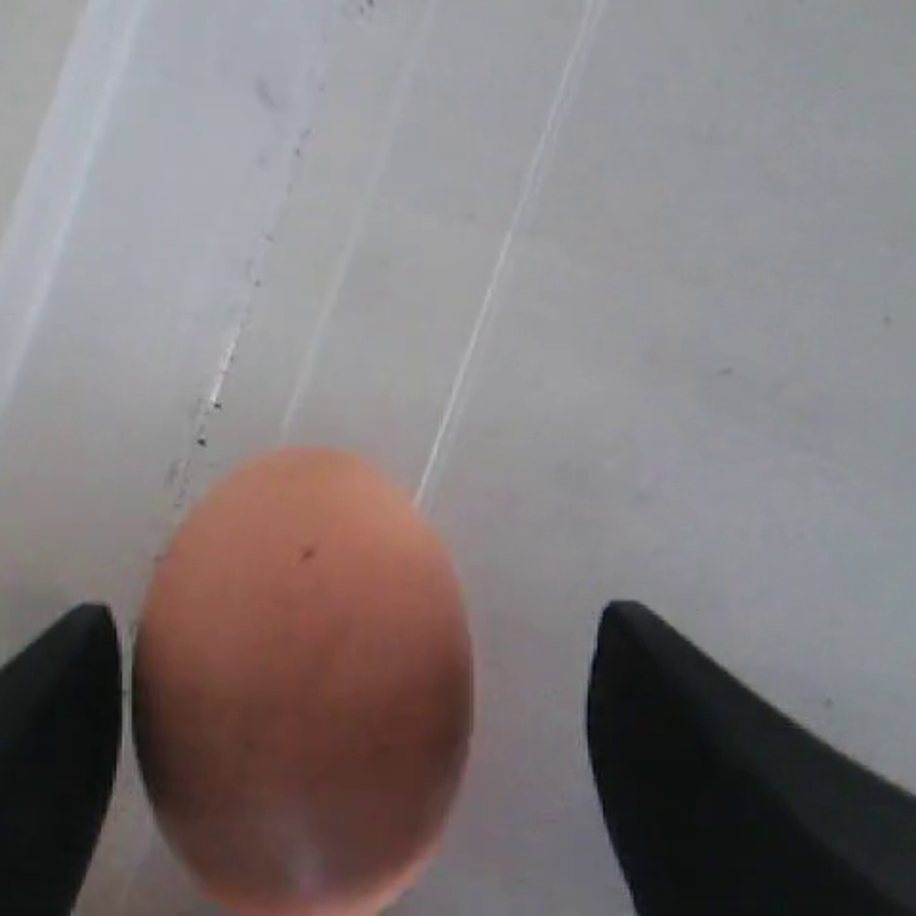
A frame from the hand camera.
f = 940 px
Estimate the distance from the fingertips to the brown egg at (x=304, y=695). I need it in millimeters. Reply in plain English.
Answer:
The gap from the gripper tips to the brown egg at (x=304, y=695) is around 18 millimeters.
